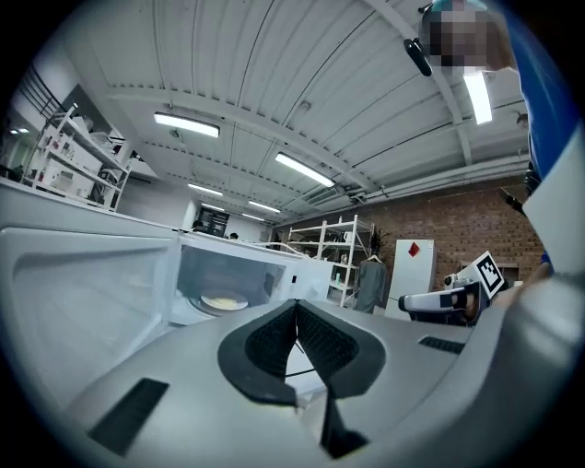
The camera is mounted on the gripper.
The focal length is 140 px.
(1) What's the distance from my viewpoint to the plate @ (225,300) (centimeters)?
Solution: 40.0 centimeters
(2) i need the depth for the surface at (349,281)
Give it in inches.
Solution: 99.2 inches
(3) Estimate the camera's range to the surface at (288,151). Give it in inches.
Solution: 93.9 inches
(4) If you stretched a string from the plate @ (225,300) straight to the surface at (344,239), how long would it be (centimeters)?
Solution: 274.0 centimeters
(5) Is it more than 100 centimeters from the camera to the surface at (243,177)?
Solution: Yes
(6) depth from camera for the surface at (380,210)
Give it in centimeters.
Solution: 267.5 centimeters
